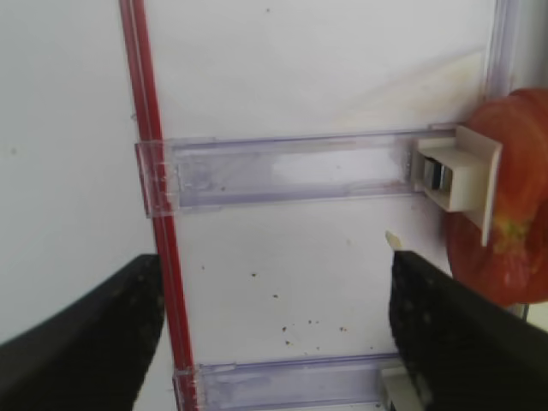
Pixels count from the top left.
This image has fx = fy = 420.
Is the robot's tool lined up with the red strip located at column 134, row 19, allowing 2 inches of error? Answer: no
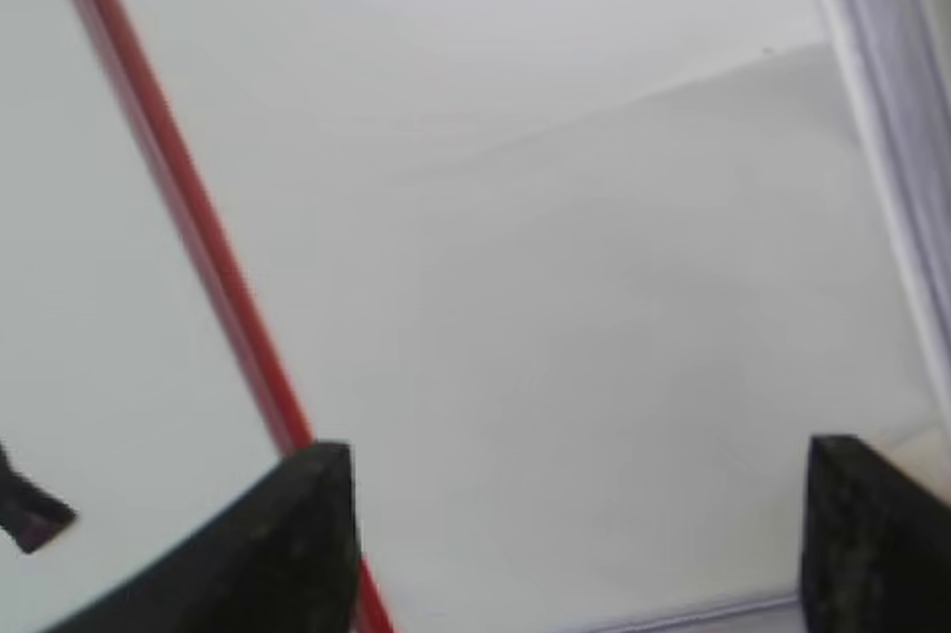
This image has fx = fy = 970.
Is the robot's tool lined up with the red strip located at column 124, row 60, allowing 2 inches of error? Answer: no
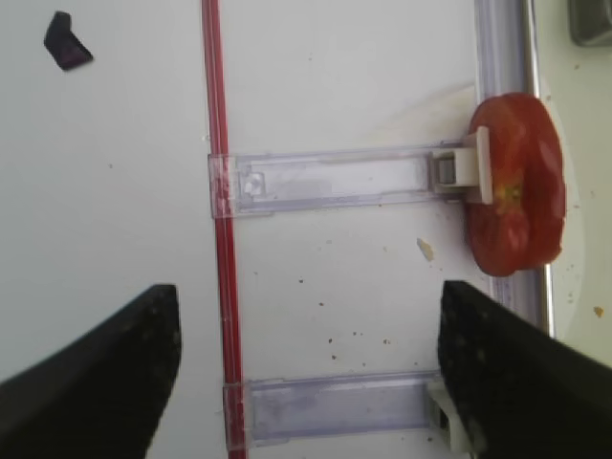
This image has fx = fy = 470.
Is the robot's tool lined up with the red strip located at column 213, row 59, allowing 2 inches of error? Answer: no
